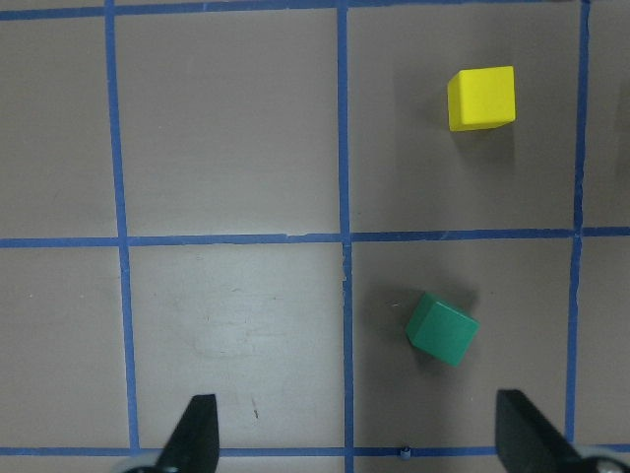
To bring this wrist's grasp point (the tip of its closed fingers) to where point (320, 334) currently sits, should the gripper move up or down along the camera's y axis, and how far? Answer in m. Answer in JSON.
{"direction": "down", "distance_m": 0.045}

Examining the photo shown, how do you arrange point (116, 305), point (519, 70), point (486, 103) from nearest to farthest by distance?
1. point (486, 103)
2. point (519, 70)
3. point (116, 305)

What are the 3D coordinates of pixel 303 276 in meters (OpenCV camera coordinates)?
(-0.015, 0.040, 0.483)

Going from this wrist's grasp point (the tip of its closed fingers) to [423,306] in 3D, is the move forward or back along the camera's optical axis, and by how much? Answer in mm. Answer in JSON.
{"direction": "forward", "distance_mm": 295}

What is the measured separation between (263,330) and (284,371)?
50mm

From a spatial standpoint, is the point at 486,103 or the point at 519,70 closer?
the point at 486,103

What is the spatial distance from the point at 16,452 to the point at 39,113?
0.375 metres

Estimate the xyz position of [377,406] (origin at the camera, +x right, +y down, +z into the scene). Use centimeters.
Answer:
(6.5, 18.2, 49.4)

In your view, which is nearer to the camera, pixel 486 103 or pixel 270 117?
pixel 486 103

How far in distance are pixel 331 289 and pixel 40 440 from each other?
367 mm

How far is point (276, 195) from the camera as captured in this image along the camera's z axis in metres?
0.475

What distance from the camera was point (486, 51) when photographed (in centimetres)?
45.7

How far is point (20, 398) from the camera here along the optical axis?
0.503m

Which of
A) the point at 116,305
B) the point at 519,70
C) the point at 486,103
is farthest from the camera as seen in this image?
the point at 116,305

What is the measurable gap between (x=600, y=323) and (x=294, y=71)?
0.414m

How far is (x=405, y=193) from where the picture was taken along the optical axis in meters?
0.472

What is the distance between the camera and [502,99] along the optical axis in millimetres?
415

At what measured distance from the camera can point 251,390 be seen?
1.627 feet

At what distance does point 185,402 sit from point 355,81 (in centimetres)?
38.6

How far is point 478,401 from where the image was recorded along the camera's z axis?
1.612ft

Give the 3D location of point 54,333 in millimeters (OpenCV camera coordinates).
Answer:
(-286, 103, 495)

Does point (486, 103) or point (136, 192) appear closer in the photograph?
point (486, 103)

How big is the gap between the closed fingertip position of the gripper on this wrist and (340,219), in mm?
326

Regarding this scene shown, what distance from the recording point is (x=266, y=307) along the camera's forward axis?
487 millimetres

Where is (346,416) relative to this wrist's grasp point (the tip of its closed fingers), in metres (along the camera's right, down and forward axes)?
(0.018, 0.136, 0.336)

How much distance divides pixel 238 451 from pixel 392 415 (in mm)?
174

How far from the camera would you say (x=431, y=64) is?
460mm
